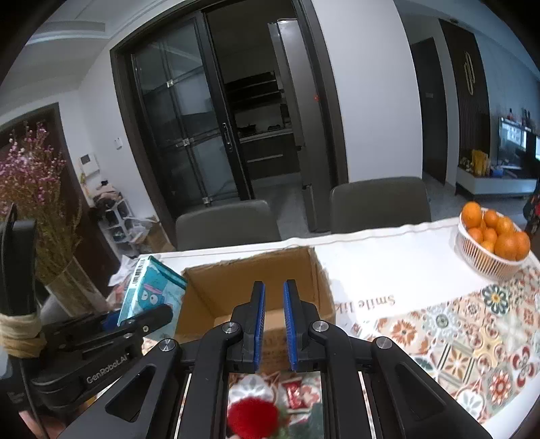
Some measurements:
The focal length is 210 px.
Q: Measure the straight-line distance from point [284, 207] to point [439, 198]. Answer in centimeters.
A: About 198.0 cm
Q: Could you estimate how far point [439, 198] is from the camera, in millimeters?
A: About 1896 mm
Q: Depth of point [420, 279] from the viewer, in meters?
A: About 0.382 m
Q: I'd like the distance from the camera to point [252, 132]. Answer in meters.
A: About 3.223 m
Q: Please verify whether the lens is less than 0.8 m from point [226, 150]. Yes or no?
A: No
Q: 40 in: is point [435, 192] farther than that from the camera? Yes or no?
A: Yes
